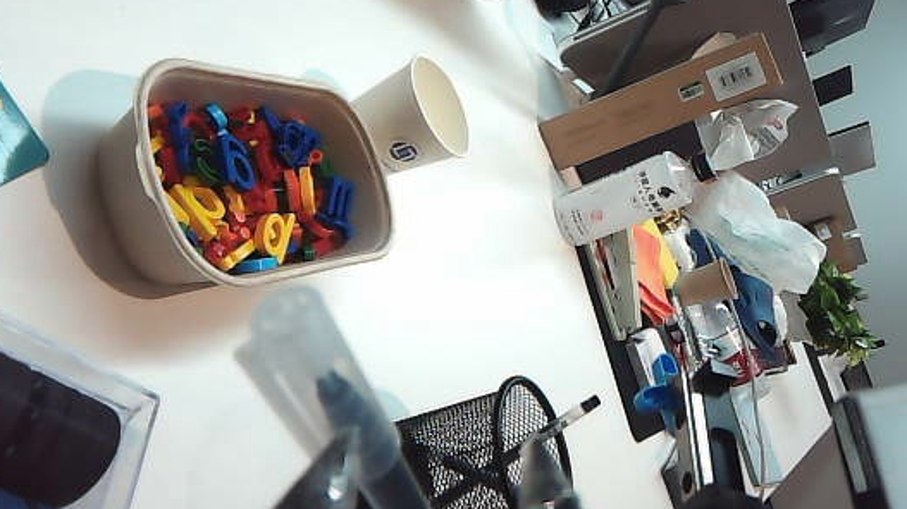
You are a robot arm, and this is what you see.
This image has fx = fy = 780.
Going by the picture, should the container at x=157, y=248 be shifted left or right to make it more off-centre? left
As the wrist camera sees it, which direction, right or left, brings the gripper toward contact with the white paper cup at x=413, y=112? left
If the image were rotated a full 360 degrees, which side would the container at x=157, y=248 be on, right or left? left
